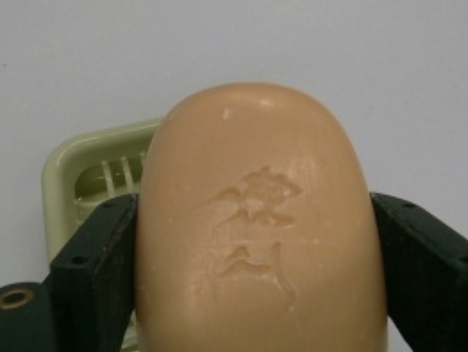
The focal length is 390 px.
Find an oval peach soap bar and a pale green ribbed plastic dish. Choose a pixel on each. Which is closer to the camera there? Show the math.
Oval peach soap bar: pixel (261, 295), depth: about 7.2 cm
Pale green ribbed plastic dish: pixel (93, 167), depth: about 17.1 cm
Depths: 7.2 < 17.1
Closer: oval peach soap bar
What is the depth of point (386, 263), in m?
0.087
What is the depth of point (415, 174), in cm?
19.8
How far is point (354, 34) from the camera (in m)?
0.247
